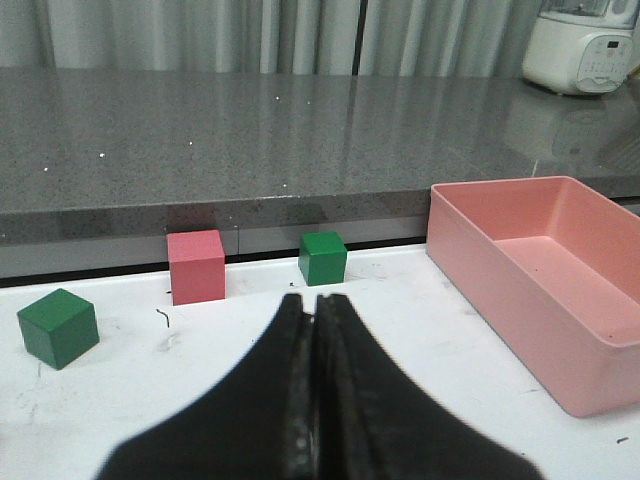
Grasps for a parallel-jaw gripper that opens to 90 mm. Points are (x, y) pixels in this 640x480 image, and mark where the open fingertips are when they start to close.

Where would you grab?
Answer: [[287, 265], [354, 260]]

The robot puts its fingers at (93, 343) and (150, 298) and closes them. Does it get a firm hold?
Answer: No

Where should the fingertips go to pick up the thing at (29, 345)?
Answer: [[16, 334], [105, 331]]

